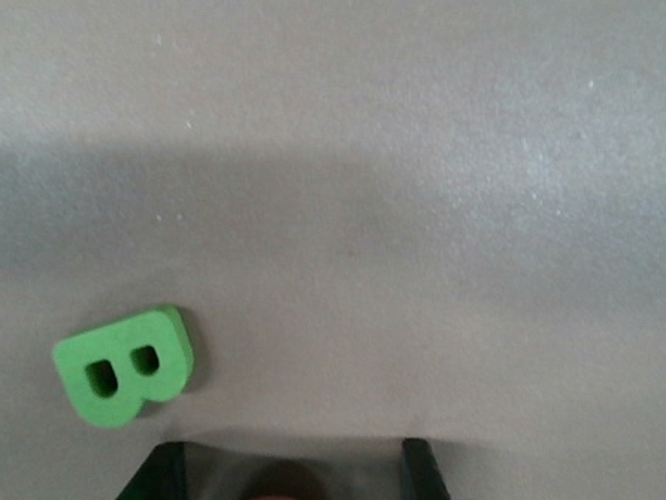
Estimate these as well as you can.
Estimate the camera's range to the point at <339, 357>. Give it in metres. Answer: Somewhere near 0.146 metres.
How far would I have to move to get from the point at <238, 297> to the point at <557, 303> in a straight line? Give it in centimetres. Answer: Estimated: 8.0 centimetres.
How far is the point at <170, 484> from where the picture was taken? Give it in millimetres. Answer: Depth: 141 millimetres.
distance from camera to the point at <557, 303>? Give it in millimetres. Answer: It's roughly 145 millimetres from the lens.
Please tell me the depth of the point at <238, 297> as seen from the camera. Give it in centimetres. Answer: Estimated at 14.5 centimetres.
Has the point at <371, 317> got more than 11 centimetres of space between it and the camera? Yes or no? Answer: Yes.
